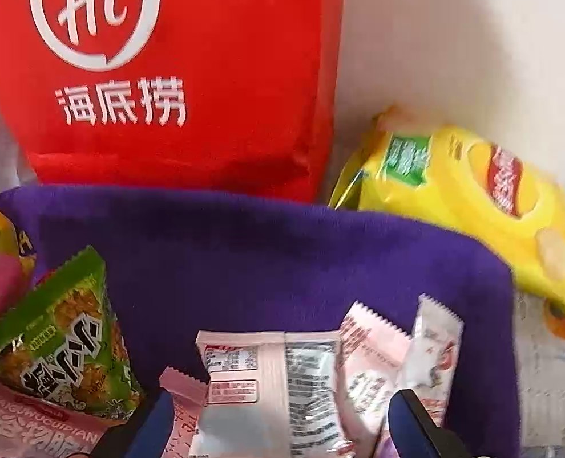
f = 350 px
distance from camera to the spot at (519, 110)? Reply in plain English. -> Roughly 22.6 cm from the viewpoint.
Straight-line distance, the spot at (172, 62) to the spot at (459, 283)? Reply in plain English. -> 17.8 cm
Who is nearer to the camera, the spot at (133, 35) or the spot at (133, 263)? Reply in plain English. -> The spot at (133, 35) is nearer the lens.
